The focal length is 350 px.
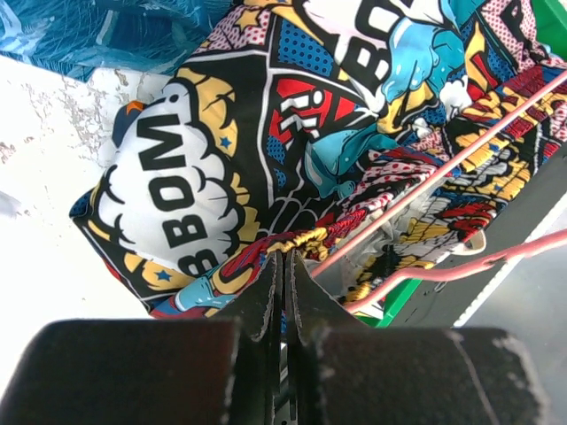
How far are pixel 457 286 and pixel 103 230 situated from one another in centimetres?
36.8

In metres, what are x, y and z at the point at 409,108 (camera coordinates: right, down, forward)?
(0.083, -0.072, 0.236)

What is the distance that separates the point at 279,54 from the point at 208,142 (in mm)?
61

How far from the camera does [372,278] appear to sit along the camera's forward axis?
0.702 feet

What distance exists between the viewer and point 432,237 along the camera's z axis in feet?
0.771

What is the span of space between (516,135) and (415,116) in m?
0.080

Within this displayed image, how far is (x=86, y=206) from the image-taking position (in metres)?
0.201

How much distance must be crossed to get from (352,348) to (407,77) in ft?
0.720

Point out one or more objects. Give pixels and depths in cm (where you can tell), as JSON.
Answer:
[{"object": "hanger", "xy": [427, 183]}, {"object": "shorts", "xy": [266, 133], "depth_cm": 19.3}]

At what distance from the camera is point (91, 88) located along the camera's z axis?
290 millimetres

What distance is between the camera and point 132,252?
20.3 centimetres

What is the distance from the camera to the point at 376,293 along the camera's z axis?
0.199 meters

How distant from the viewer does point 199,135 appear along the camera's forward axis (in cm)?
18.8

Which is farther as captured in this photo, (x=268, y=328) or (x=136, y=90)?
(x=136, y=90)

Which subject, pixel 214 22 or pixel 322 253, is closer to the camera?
pixel 322 253

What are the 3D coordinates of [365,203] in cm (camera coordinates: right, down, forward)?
(3.9, -0.6, 17.7)

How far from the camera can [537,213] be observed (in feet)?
1.325

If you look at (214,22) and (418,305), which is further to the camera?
(418,305)
